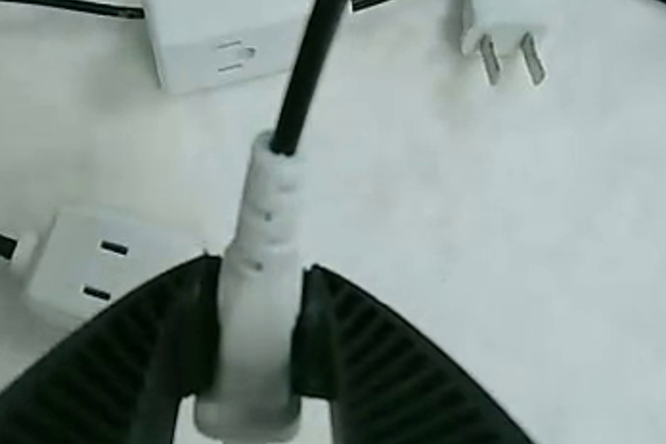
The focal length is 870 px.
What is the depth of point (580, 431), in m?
0.222
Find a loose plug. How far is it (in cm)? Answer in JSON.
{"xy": [506, 39], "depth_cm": 26.0}
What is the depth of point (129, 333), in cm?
11.2
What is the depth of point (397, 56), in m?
0.261
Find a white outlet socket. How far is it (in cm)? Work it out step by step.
Location: (106, 259)
Edge pixels: (25, 293), (148, 222)
Span in pixels = √((148 - 25)² + (293 - 222)²) = 142 px
Physical span ≈ 3.5 cm
Distance from the camera = focal length · physical span / span in pixels = 870 · 3.5 / 142 = 21.4 cm
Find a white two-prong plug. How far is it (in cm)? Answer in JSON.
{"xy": [251, 383], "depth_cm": 12.3}
